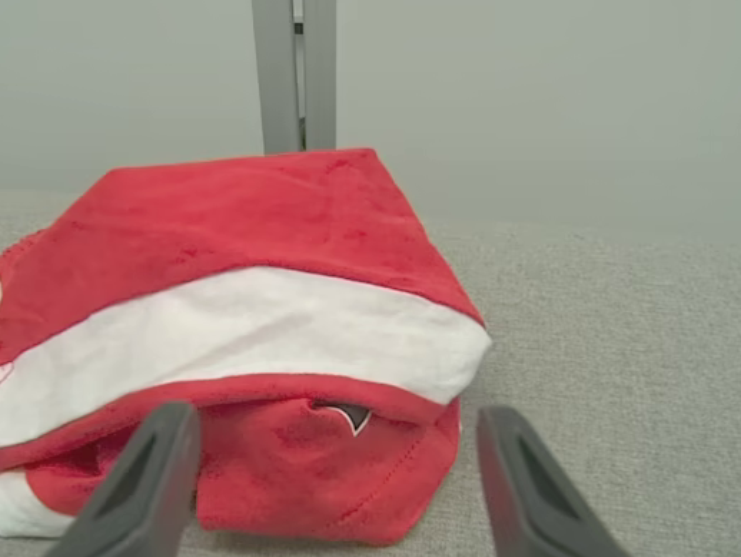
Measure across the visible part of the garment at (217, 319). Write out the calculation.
Real size ≈ 12.1 cm
Edge pixels: (213, 531), (221, 161)
Apparent size = sqrt((221 - 213)^2 + (531 - 161)^2) = 370 px
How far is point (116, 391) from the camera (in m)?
0.20
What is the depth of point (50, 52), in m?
0.71
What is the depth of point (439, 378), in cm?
21.6
